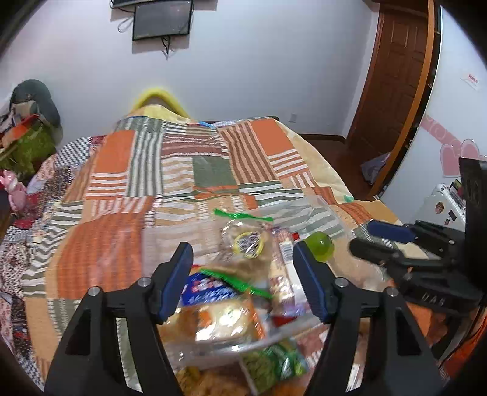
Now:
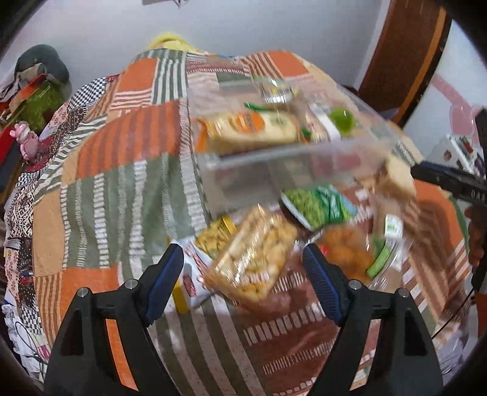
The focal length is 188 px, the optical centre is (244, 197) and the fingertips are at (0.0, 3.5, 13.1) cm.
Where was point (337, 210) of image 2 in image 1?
[289, 371]
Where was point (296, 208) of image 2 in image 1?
[249, 373]
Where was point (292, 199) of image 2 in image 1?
[247, 364]
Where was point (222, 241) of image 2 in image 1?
[188, 386]
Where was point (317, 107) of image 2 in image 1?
[288, 245]
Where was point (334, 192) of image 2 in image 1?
[290, 351]
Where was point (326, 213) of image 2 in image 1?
[277, 374]
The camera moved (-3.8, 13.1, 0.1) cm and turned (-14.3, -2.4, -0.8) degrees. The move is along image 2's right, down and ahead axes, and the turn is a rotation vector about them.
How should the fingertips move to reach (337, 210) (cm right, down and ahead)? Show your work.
Match in image 1: (289, 371)
Lens distortion: too large to triangulate
Depth by eye ≈ 16.2 cm
Right of the camera ≈ 8.8 cm
Down from the camera ≈ 1.3 cm
From the fingertips = (right, down, depth) - fingertips = (8.8, 1.3, 16.2) - (0.0, 3.5, 13.1) = (8.8, -2.2, 3.1) cm
Would the fingertips close on that exact spot? no
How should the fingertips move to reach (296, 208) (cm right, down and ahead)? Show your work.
Match in image 1: (249, 373)
Lens distortion: too large to triangulate
Depth by eye ≈ 16.3 cm
Right of the camera ≈ 4.7 cm
Down from the camera ≈ 1.0 cm
From the fingertips = (right, down, depth) - fingertips = (4.7, 1.0, 16.3) - (0.0, 3.5, 13.1) = (4.7, -2.5, 3.2) cm
Would the fingertips close on that exact spot? no
